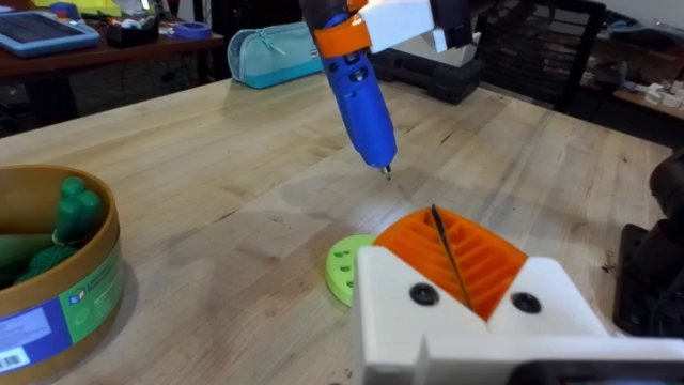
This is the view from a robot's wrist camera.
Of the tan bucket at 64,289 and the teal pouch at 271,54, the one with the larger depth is the teal pouch.
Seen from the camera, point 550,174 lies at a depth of 59.2 cm.
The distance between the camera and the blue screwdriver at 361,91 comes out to 32.5 cm.
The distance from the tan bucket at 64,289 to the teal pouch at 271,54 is 59.1 cm.
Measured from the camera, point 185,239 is 38.6 cm away.
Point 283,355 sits 30.1 cm from the camera.
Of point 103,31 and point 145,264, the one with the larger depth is point 103,31.
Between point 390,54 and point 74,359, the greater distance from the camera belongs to point 390,54.
